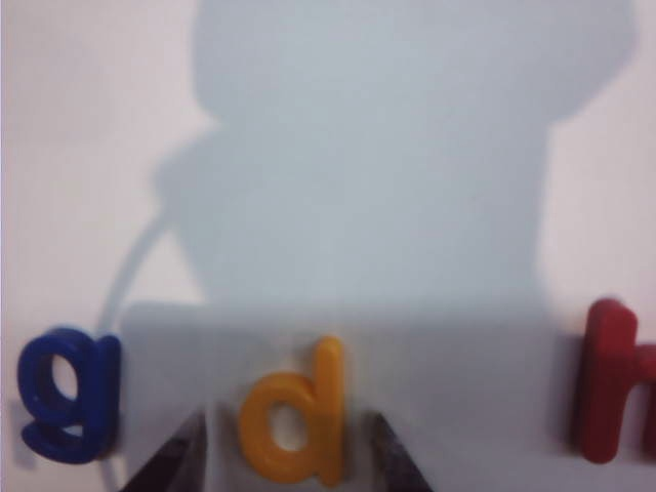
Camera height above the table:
3.4 in
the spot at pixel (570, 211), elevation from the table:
0.0 in
